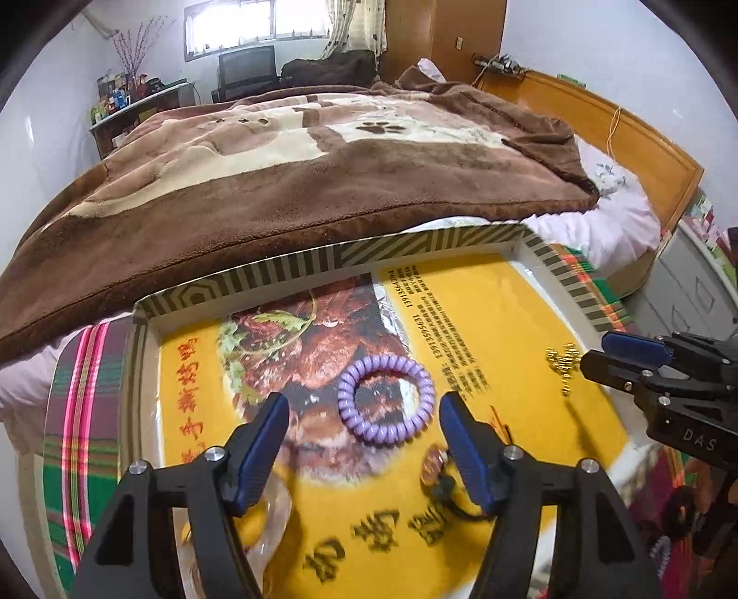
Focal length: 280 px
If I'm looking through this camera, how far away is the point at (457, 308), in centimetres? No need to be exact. about 20 cm
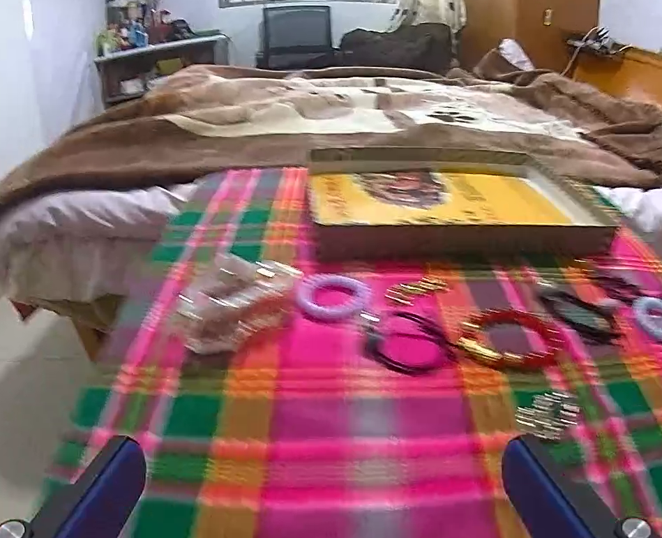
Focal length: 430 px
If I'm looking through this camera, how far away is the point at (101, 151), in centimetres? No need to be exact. about 68 cm
